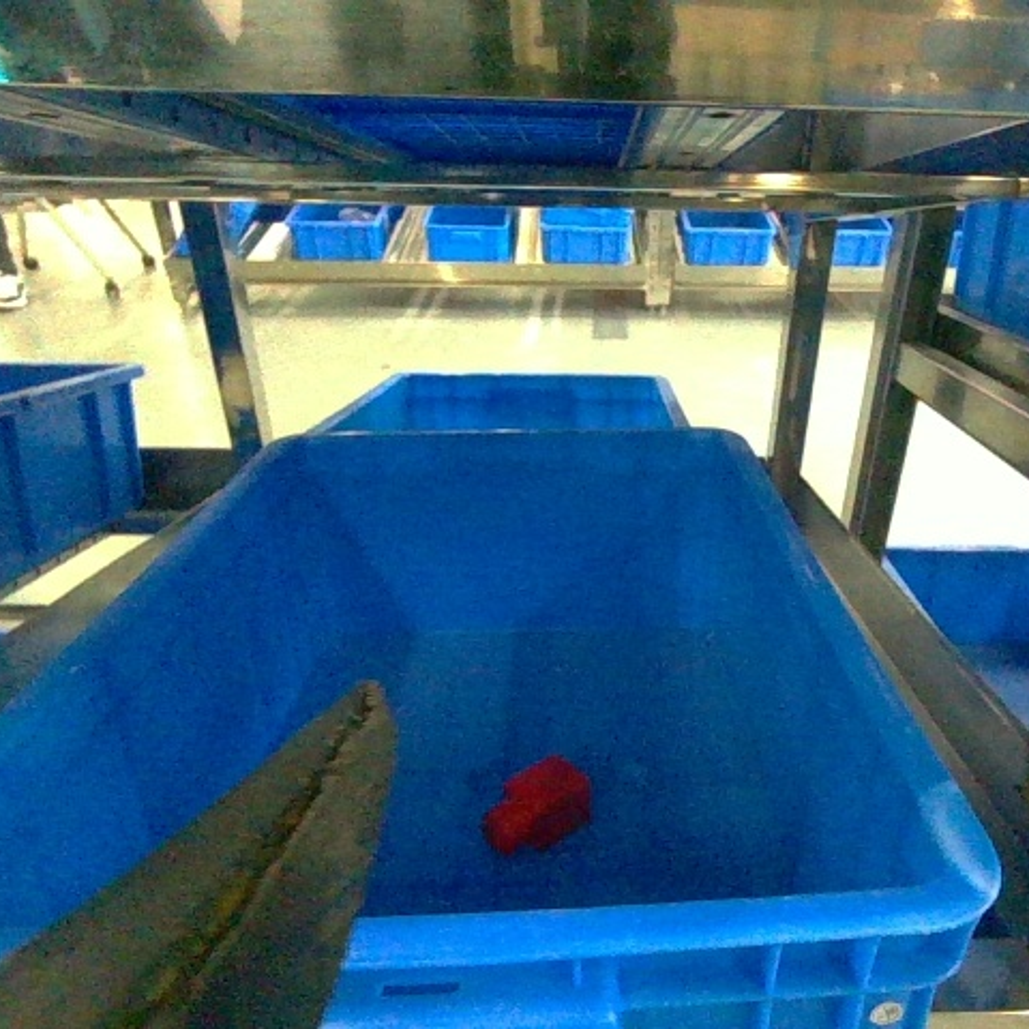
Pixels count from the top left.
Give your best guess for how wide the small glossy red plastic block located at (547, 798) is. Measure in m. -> That'd be about 0.041 meters.
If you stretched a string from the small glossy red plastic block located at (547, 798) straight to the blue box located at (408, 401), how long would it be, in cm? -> That's roughly 67.1 centimeters.
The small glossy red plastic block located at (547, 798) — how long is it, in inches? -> Roughly 2.4 inches.
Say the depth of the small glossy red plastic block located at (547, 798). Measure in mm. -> Estimated at 456 millimeters.
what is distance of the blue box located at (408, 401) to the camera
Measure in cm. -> About 101.9 centimeters.
